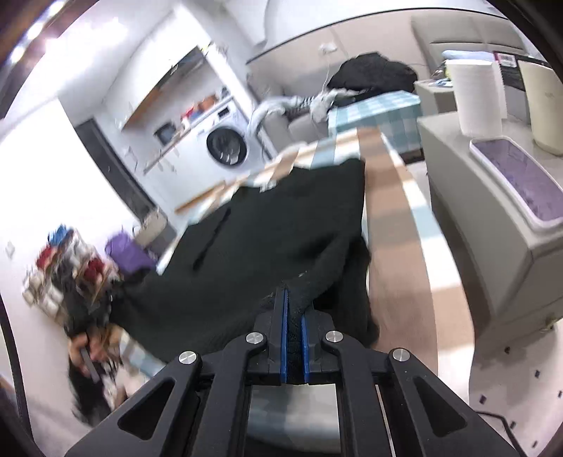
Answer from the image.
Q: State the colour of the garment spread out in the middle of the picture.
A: Black
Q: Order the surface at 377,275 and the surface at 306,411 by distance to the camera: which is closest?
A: surface at 306,411
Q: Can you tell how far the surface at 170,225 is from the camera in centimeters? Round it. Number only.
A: 201
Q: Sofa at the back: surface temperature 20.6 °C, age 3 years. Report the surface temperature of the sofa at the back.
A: The sofa's surface temperature is 20.6 °C.
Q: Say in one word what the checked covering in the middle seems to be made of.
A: Fabric
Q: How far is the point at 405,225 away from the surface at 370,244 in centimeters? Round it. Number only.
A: 5
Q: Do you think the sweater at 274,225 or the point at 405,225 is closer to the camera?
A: point at 405,225
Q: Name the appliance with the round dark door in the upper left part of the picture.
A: Washing machine
